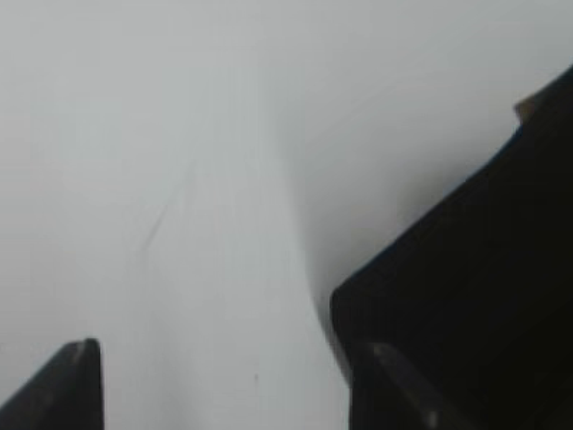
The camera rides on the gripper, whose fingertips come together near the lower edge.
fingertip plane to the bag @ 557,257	5.7 centimetres
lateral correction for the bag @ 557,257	right
